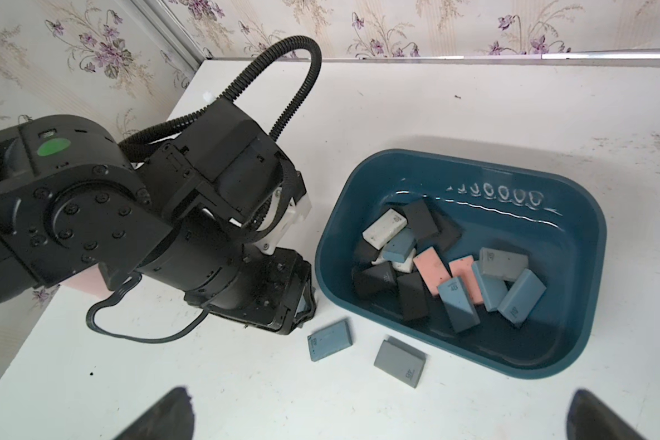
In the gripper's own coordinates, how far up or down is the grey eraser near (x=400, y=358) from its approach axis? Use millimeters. 200 mm down
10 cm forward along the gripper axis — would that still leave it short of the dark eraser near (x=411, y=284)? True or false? True
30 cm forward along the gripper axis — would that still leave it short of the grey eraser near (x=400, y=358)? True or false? False
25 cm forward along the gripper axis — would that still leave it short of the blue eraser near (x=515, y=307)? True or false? False
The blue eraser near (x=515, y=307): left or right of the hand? Right
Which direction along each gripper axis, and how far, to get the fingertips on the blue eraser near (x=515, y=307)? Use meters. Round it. 0.13 m to the right, 0.14 m down, 0.20 m forward
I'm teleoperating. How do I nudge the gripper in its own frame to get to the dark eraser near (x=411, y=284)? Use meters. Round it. 0.04 m to the right, 0.16 m down, 0.25 m forward
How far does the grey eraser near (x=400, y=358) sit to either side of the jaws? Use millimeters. 25 mm to the right
